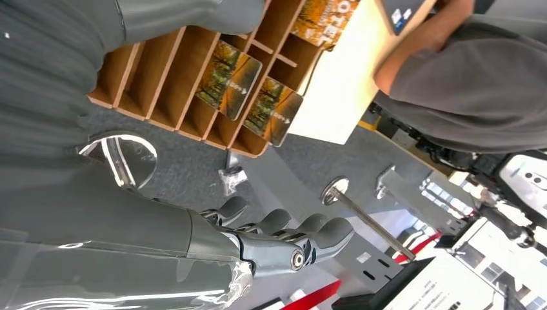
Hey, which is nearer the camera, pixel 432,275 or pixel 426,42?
Pixel 426,42.
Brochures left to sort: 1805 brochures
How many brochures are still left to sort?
1805 brochures
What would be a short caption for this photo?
Robot hand near a brochure rack
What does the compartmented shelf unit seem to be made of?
Wood
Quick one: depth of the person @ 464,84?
56.4 cm.
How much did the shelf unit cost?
Can't tell from the photo
